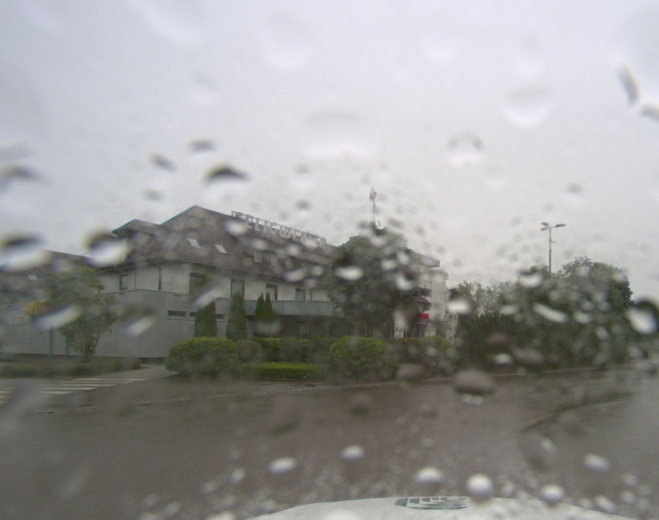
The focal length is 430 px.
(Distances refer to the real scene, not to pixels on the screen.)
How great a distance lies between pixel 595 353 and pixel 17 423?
26136 mm

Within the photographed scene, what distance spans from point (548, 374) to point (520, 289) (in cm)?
744

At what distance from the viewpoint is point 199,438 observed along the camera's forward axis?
659cm

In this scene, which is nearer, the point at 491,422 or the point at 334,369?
the point at 491,422

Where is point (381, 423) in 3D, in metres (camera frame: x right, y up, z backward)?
(0.86, -2.68, -6.96)

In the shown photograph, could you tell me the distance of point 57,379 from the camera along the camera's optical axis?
17755 mm

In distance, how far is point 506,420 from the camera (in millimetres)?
6730

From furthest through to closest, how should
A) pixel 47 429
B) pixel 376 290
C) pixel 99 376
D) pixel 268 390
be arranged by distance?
pixel 376 290 > pixel 99 376 > pixel 268 390 > pixel 47 429

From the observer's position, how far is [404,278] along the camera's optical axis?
21.7 meters

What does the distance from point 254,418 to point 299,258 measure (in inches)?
1277

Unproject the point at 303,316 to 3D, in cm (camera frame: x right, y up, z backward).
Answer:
(-161, -383, -3029)

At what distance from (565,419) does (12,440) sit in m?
8.62

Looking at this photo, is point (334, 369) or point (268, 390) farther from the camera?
point (334, 369)

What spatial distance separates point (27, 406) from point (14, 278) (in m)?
50.9

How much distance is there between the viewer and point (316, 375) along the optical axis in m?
16.0

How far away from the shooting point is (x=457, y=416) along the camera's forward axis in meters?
7.36

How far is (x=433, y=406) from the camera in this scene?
8.68 m

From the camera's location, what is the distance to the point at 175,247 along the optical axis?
3290 centimetres

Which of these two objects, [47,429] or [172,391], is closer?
[47,429]

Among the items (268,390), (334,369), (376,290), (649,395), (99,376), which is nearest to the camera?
(649,395)

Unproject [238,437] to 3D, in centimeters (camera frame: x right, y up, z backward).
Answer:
(-130, -256, -642)

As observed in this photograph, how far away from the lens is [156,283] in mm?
31781

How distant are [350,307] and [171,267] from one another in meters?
14.8
